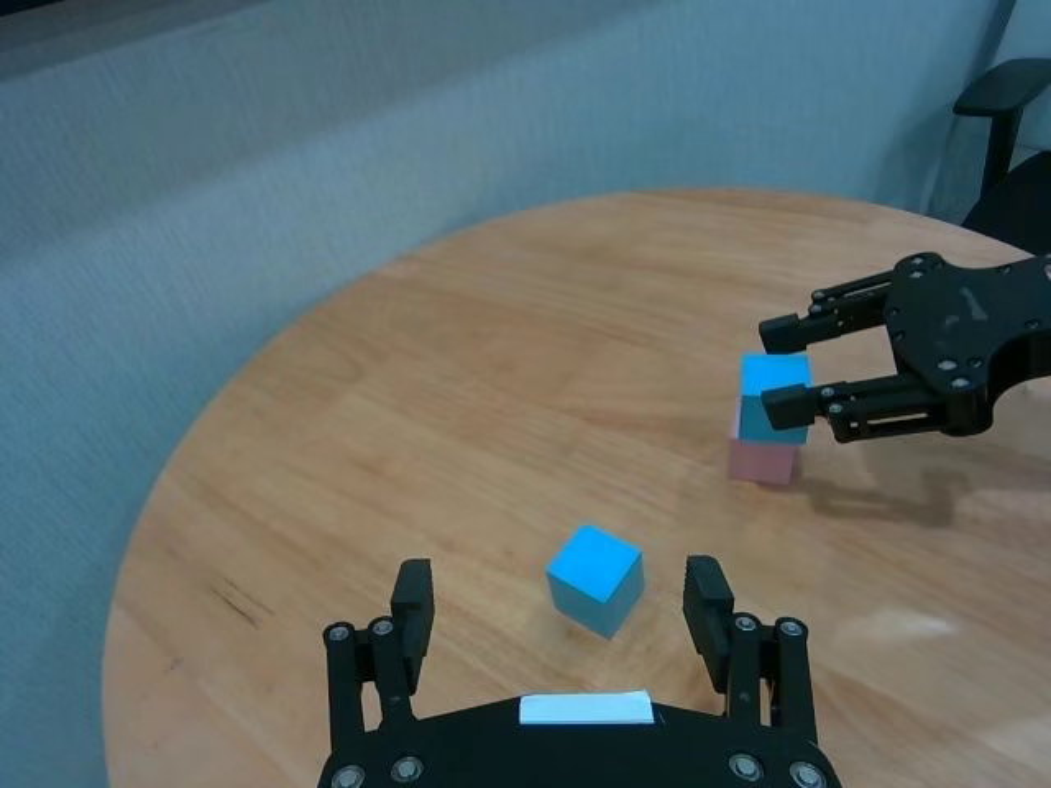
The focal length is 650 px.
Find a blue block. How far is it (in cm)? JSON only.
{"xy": [596, 573], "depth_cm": 26.6}
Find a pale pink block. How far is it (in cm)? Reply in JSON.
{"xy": [767, 463], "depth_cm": 31.1}
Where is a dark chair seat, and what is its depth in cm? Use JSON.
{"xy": [1012, 214], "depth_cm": 101.1}
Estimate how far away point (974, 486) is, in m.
0.299
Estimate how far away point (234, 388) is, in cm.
46.5
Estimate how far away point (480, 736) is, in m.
0.103
